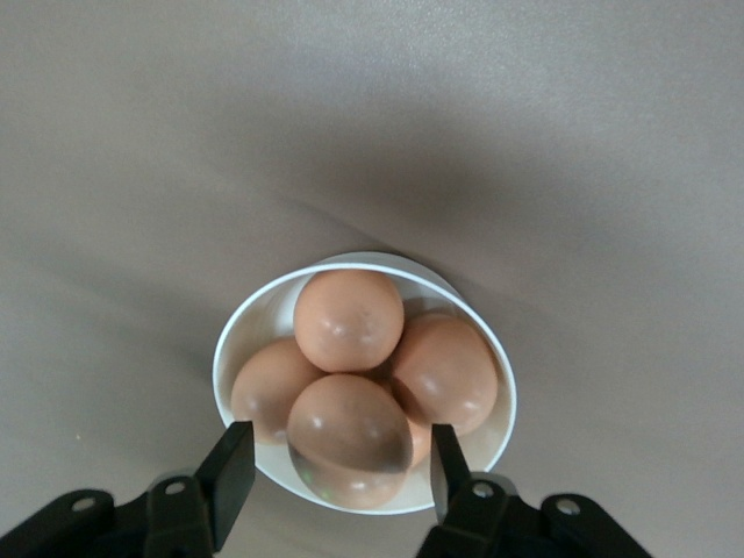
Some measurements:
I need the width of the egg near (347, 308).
0.039m.

